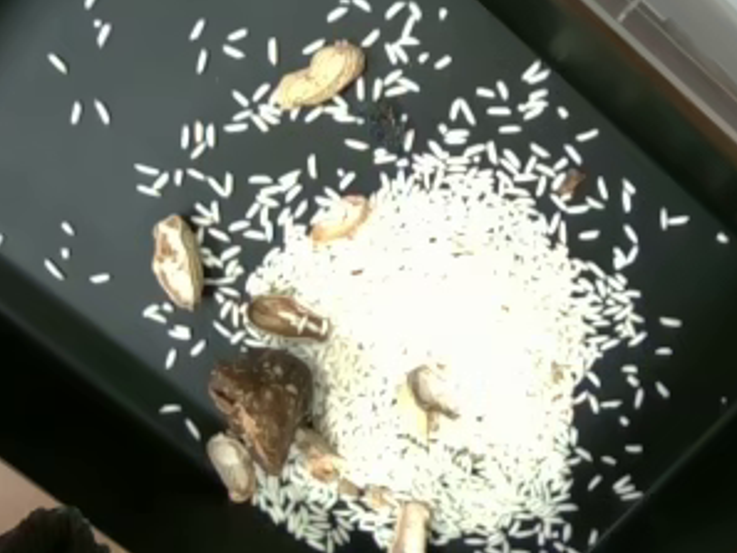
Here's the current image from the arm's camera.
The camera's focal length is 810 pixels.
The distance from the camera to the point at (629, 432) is 24.6 cm.
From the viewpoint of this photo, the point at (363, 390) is 25.2 cm away.
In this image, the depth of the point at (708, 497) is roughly 23.3 cm.
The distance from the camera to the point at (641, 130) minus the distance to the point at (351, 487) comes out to -4.1 cm.
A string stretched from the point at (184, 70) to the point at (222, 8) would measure 2.1 cm.
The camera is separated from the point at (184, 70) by 24.1 cm.
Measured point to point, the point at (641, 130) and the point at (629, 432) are 9.5 cm apart.
